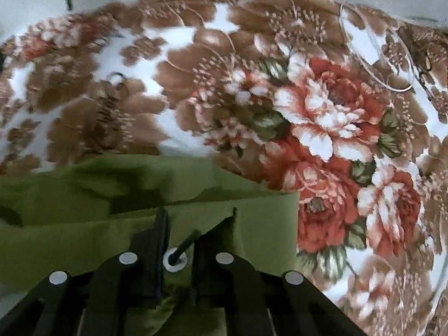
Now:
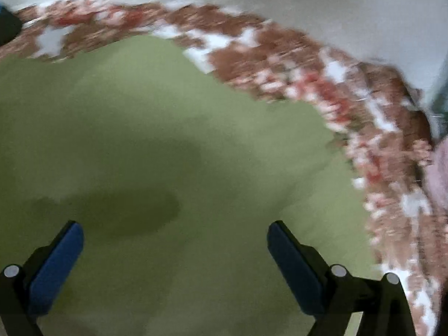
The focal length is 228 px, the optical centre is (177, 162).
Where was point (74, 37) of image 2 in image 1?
[37, 75]
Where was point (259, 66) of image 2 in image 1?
[234, 63]
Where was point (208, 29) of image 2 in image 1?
[168, 22]
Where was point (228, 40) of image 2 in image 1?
[193, 31]
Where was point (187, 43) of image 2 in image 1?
[140, 52]
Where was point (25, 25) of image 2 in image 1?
[5, 64]
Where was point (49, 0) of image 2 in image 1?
[23, 27]
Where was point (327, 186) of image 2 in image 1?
hidden
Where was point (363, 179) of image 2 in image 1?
[369, 250]
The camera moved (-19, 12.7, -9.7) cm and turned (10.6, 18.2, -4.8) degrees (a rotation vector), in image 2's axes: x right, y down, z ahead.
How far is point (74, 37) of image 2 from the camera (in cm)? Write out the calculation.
Match in image 1: (37, 75)
Lens distortion: too large to triangulate
Depth ≈ 42.3 cm
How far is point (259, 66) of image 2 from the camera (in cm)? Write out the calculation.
Match in image 1: (234, 63)
Lens distortion: too large to triangulate
Depth ≈ 44.1 cm
